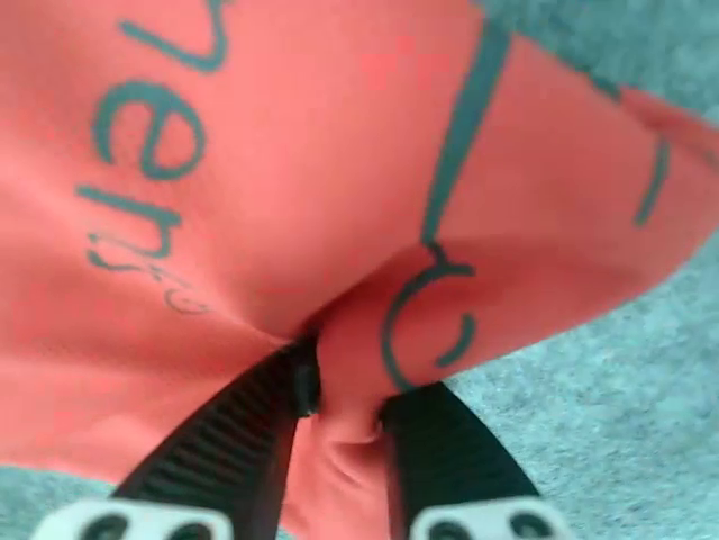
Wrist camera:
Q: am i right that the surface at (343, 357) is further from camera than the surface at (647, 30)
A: Yep.
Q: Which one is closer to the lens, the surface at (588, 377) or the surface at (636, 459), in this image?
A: surface at (588, 377)
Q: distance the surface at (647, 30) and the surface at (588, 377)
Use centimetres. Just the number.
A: 9.0
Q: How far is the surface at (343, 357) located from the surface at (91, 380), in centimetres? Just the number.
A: 7.7
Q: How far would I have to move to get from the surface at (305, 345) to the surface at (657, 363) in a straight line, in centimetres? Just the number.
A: 9.5
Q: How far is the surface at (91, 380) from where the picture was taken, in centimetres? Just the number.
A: 14.5
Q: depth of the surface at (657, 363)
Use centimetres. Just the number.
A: 13.8
